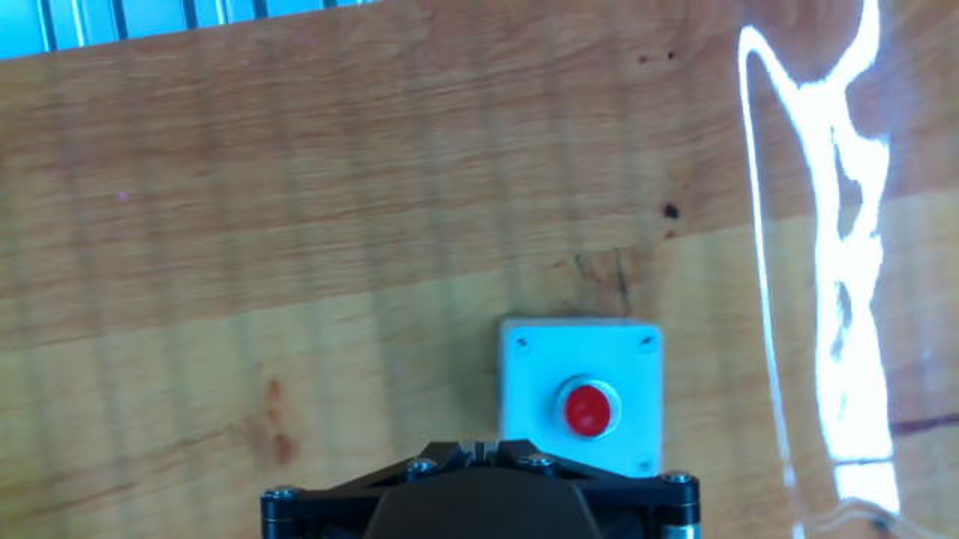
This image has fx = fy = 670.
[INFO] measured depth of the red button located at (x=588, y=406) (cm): 31.1
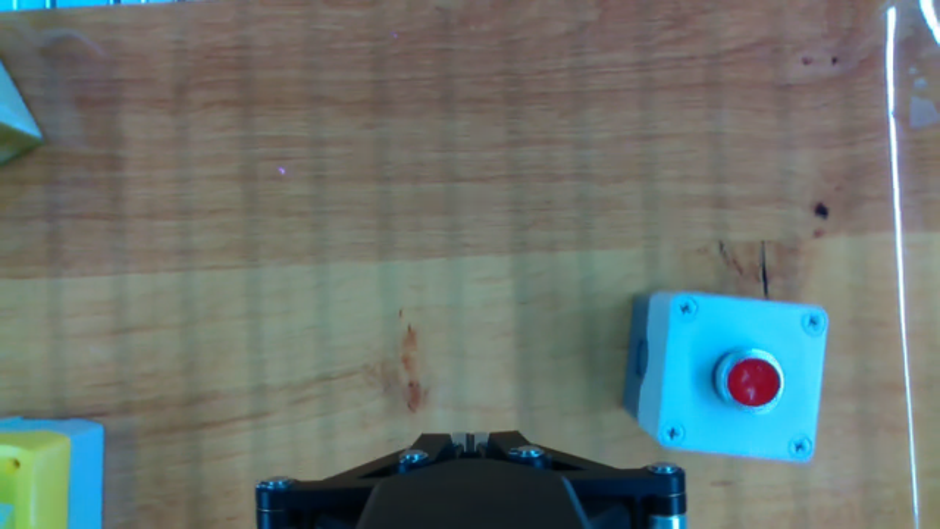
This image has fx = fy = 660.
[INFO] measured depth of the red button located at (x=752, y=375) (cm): 30.4
